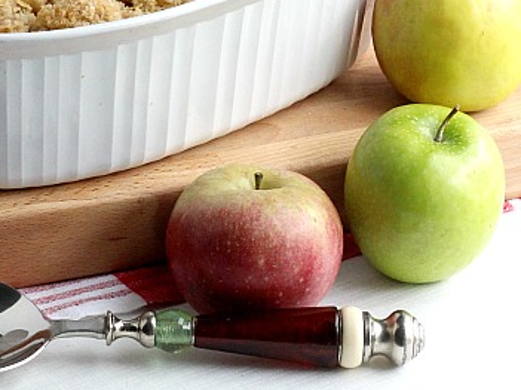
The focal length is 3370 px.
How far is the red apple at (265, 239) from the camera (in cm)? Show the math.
Endpoints: (165, 239), (343, 239)
True span ≈ 7.7 cm
Span in pixels = 343 - 165 = 178 px
Distance = focal length * true span / span in pixels = 3370 * 7.7 / 178 = 145.8 cm
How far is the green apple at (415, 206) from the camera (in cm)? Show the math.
Endpoints: (424, 104), (424, 285)
True span ≈ 7.9 cm
Span in pixels = 285 - 104 = 181 px
Distance = focal length * true span / span in pixels = 3370 * 7.9 / 181 = 147.1 cm
